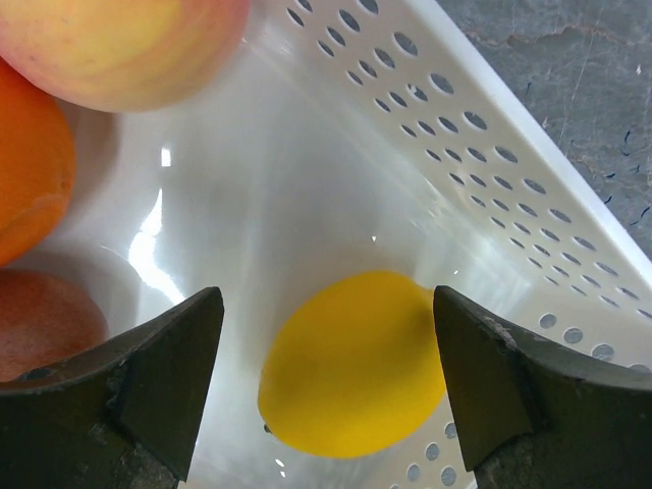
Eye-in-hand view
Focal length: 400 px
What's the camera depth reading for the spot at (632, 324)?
Roughly 6.2 in from the viewpoint.

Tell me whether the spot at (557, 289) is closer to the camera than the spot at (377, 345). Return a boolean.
False

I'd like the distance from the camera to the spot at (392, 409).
Maybe 6.0 in.

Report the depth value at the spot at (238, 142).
The camera is 6.6 in from the spot at (238, 142).

